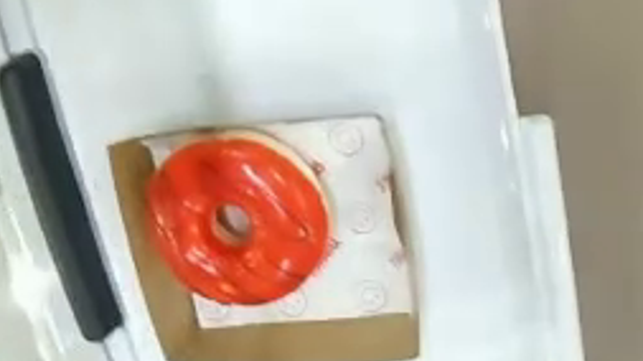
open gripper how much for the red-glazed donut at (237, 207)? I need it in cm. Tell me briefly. Around 8.4 cm across.
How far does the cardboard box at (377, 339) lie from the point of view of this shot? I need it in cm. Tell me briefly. The camera is 45.2 cm from the cardboard box at (377, 339).
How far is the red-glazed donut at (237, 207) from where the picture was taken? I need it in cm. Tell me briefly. 42.4 cm from the camera.
